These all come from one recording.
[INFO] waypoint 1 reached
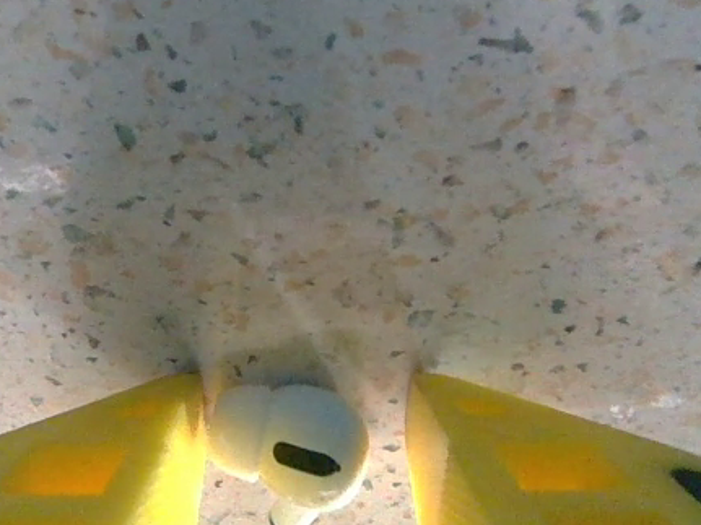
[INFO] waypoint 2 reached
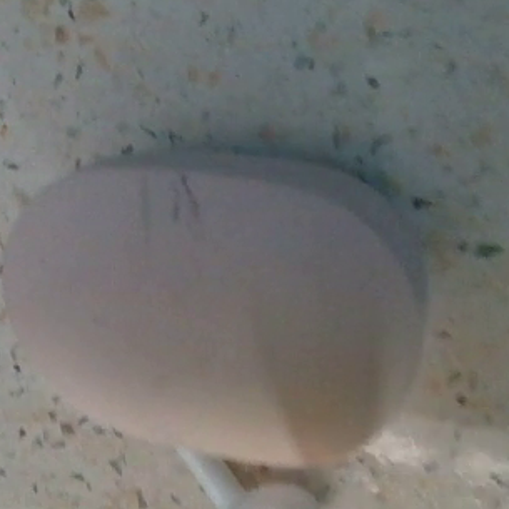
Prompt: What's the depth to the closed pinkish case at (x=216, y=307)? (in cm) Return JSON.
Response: {"answer_cm": 8.4}

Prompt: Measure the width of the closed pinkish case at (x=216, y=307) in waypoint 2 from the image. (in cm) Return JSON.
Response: {"answer_cm": 4.1}

